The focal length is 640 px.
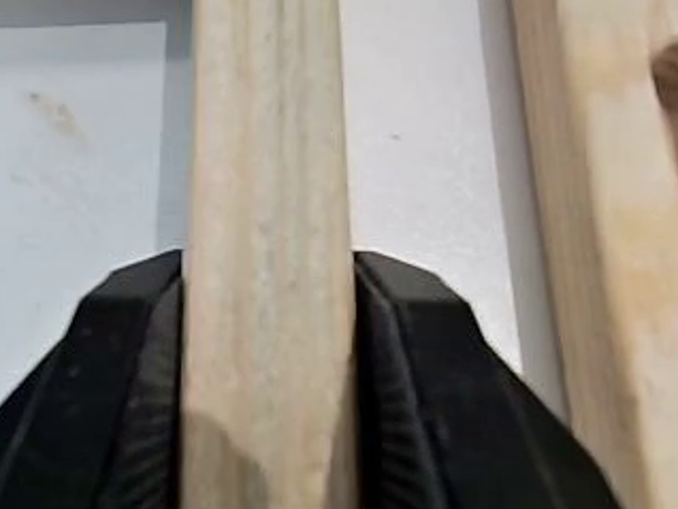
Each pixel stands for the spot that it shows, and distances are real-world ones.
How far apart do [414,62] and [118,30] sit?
5.8 cm

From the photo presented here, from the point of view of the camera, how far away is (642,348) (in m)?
0.089

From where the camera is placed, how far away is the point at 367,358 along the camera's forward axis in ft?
0.260

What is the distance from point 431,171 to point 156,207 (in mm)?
50

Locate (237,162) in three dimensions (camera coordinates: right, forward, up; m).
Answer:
(-0.014, 0.087, 0.013)

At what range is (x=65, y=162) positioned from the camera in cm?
11.5

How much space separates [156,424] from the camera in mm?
68

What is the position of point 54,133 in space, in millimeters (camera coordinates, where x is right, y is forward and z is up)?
(-53, 116, 23)

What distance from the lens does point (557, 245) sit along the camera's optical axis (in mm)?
107

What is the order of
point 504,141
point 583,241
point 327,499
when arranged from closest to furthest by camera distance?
point 327,499 → point 583,241 → point 504,141

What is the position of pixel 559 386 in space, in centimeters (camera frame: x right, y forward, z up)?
(3.5, 10.7, -2.1)

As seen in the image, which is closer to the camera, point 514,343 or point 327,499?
point 327,499

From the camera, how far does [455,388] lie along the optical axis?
65mm

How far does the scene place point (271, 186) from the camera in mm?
86

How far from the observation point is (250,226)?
3.29 inches

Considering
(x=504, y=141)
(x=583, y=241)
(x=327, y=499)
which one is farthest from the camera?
(x=504, y=141)

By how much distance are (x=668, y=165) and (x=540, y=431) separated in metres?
0.055

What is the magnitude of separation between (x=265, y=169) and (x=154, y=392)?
0.111 ft

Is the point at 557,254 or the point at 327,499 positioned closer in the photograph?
the point at 327,499

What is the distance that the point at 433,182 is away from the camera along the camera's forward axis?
0.388 feet

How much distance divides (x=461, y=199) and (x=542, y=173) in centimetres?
1.4
